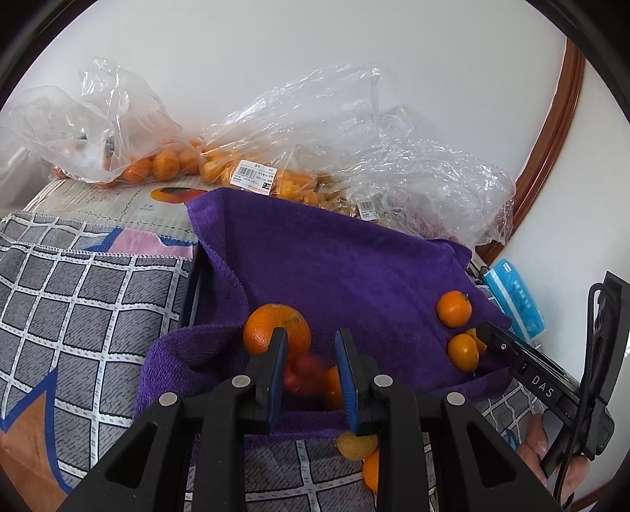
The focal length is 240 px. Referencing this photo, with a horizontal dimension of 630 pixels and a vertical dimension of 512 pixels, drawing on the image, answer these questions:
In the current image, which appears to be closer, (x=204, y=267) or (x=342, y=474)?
(x=342, y=474)

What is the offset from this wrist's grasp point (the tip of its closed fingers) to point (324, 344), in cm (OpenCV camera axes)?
(1.0, 1.7, 4.1)

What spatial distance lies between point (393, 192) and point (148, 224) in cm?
29.4

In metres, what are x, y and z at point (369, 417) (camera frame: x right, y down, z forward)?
(0.018, 0.045, 0.064)

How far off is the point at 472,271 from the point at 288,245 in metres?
0.35

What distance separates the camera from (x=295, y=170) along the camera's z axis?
280 millimetres

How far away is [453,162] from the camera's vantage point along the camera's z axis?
0.24 meters

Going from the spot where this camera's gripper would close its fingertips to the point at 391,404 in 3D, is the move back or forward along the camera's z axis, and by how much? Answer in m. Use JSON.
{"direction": "back", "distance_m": 0.067}

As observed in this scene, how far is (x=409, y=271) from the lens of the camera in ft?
0.96

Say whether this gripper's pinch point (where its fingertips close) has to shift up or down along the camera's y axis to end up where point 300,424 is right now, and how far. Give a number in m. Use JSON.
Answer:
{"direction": "down", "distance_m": 0.035}

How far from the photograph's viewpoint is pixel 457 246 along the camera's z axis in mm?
331

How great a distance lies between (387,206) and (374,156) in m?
0.08

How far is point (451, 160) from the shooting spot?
24.7cm

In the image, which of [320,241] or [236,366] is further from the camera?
[320,241]

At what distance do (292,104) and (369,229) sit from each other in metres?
0.19

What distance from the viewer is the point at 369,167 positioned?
11.91 inches

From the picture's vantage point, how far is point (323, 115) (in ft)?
0.91

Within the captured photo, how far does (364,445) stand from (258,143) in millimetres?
321

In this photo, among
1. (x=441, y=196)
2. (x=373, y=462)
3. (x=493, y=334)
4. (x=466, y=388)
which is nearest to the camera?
(x=373, y=462)

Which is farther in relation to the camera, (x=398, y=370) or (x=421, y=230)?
(x=421, y=230)

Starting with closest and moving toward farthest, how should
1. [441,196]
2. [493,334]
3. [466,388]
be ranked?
[466,388] → [493,334] → [441,196]

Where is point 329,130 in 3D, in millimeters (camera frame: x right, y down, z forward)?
(26, -198, 294)

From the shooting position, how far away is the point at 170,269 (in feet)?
0.54

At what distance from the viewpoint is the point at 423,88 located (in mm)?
295

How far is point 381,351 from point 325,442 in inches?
3.53

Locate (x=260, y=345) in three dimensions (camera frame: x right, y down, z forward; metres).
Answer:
(-0.027, 0.039, 0.127)

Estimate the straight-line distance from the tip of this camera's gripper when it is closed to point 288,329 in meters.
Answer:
0.01
